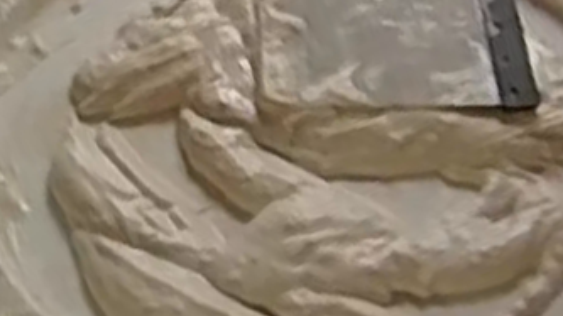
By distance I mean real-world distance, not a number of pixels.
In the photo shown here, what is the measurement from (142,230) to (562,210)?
151 mm

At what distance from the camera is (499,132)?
48.0 cm

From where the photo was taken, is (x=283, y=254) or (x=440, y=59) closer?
(x=283, y=254)

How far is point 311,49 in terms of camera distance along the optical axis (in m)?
0.499

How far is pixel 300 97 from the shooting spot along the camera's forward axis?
483mm

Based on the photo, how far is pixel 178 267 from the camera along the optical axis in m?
0.429

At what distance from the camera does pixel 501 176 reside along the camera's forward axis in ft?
1.563

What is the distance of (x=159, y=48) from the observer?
501 mm

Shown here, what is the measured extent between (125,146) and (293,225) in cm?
7.5

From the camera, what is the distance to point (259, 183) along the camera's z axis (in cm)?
46.0

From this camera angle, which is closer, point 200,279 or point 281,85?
point 200,279

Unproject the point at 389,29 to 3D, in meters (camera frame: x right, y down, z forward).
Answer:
(0.043, -0.052, 0.509)

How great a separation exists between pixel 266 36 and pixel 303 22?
1.8 centimetres

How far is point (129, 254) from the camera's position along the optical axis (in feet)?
1.408

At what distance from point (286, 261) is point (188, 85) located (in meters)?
0.094

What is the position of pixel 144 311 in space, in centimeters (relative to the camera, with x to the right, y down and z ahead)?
(-4.6, 5.2, 41.6)

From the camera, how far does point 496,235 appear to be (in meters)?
0.453

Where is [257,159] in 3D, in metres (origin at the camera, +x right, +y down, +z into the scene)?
(-0.009, 0.001, 0.469)

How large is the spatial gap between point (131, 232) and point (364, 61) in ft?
0.400

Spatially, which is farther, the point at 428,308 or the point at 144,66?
the point at 144,66

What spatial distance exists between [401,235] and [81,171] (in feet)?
0.389
